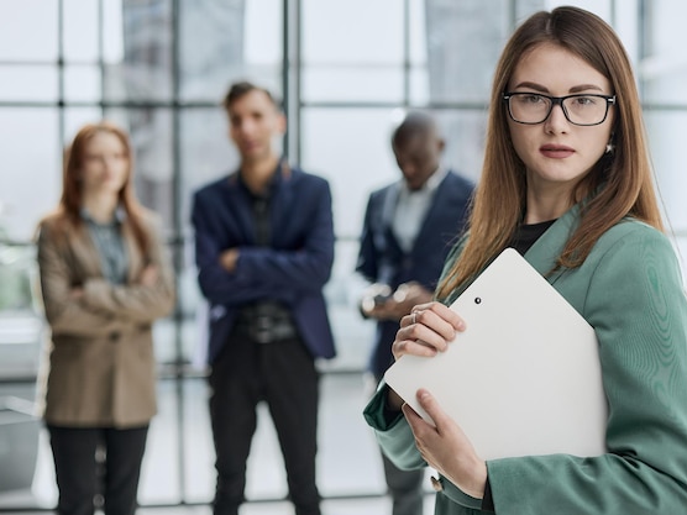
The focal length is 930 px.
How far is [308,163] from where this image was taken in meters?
4.33

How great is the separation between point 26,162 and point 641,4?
2930mm

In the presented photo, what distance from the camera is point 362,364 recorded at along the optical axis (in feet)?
14.4

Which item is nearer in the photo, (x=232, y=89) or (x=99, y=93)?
(x=232, y=89)

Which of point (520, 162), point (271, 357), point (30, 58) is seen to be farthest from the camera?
point (30, 58)

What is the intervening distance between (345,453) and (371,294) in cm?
132

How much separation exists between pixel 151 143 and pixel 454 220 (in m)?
1.66

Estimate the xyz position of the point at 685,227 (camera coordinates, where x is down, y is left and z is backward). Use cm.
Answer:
(-14, -165, -449)

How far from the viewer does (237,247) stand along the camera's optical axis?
3.47m

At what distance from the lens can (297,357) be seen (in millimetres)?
3366

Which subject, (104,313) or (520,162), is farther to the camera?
(104,313)

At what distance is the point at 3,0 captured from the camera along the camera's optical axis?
4.23m

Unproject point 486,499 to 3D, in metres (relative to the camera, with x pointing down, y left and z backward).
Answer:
(0.30, -0.17, -1.14)

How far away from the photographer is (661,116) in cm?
442

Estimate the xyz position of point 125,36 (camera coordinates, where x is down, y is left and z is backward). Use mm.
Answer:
(-999, 984, -4234)

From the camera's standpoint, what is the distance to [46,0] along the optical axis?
422cm

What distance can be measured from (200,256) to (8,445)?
1.57 m

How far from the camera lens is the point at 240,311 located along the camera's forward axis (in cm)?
338

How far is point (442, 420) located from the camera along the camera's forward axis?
1.18m

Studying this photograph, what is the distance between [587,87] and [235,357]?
2.33 m

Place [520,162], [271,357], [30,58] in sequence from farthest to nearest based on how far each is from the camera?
[30,58] → [271,357] → [520,162]

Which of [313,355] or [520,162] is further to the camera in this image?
[313,355]

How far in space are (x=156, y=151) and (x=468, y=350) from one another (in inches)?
132
